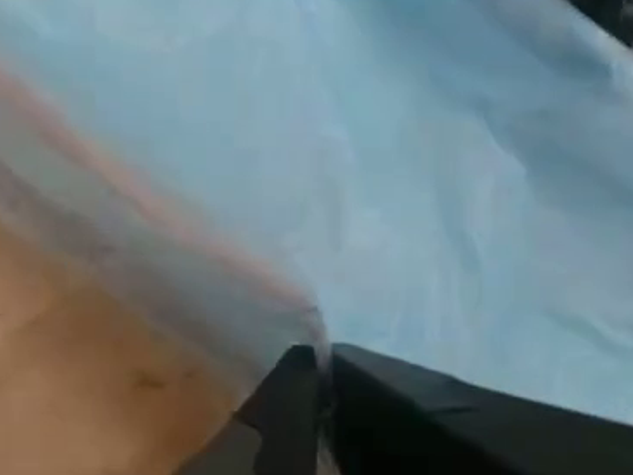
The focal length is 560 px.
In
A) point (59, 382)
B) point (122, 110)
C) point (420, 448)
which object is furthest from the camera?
point (122, 110)

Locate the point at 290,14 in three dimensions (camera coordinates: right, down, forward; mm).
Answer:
(-10, -79, 203)

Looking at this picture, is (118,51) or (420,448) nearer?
(420,448)

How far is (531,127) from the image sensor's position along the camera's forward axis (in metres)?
0.228

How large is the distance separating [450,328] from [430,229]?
34 millimetres

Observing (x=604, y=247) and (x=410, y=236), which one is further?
(x=604, y=247)

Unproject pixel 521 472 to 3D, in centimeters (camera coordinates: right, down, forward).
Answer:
(1.7, 2.0, 4.8)

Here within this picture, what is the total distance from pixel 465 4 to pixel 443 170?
0.078m

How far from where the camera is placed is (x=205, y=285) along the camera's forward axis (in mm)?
131

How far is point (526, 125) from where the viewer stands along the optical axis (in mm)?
228

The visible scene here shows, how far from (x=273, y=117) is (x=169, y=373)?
0.090 metres

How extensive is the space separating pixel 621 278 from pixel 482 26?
0.111m

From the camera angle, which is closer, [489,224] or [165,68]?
[165,68]

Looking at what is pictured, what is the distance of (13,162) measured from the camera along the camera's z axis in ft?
0.395

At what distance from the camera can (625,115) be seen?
0.764ft

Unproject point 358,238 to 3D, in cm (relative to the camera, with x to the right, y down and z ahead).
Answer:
(1.2, 0.0, 16.8)

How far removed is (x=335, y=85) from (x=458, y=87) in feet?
0.187

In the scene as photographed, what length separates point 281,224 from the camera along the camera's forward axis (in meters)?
0.155

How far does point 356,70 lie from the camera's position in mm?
206

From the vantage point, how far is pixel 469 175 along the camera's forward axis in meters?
0.207

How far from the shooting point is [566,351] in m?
0.192

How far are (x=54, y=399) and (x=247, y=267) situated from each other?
2.22 inches

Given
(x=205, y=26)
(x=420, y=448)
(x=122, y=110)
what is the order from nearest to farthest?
(x=420, y=448) < (x=122, y=110) < (x=205, y=26)
